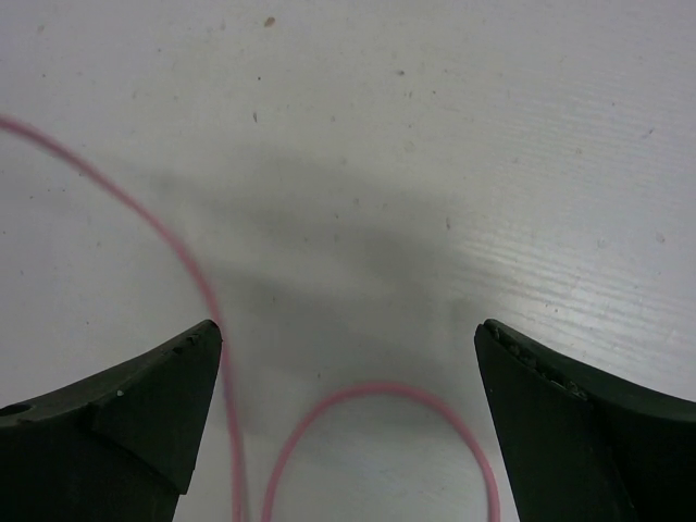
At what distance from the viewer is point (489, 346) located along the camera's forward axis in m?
0.135

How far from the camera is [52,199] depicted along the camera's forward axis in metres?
0.225

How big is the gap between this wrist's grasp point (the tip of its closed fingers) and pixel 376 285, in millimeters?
53

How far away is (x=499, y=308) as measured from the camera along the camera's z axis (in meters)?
0.190

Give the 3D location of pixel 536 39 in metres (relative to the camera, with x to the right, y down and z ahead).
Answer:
(0.080, -0.098, 0.186)

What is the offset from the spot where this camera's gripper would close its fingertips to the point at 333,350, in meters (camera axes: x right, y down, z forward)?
(-0.007, 0.018, 0.053)

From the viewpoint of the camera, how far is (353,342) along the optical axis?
0.657ft

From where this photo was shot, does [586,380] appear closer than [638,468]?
No

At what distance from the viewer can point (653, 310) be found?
0.180 m

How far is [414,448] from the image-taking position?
0.196 meters

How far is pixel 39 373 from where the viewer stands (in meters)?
0.228

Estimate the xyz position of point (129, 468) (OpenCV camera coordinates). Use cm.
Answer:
(-4.6, 4.2, 8.7)

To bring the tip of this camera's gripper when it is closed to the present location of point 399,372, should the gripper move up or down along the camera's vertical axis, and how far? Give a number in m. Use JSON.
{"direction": "down", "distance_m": 0.027}

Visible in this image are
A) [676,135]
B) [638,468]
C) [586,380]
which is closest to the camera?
[638,468]

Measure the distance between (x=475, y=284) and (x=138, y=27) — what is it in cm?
21.1

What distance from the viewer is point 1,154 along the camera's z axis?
0.754 feet

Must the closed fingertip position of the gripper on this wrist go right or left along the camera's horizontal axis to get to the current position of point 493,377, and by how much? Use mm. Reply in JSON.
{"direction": "right", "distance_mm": 45}

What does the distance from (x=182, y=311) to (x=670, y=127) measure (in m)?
0.237

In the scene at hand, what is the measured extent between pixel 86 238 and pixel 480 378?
8.25 inches

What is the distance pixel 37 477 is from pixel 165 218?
169mm

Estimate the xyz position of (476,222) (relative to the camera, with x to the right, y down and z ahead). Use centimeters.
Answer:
(5.5, -1.9, 19.1)

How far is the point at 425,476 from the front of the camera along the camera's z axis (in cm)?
19.6

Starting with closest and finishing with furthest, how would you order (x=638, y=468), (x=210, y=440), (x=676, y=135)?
(x=638, y=468), (x=676, y=135), (x=210, y=440)

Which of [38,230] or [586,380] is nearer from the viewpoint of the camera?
[586,380]

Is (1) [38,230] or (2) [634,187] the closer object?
(2) [634,187]

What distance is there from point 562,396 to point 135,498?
0.092 m

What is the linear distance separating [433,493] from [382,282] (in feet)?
0.327
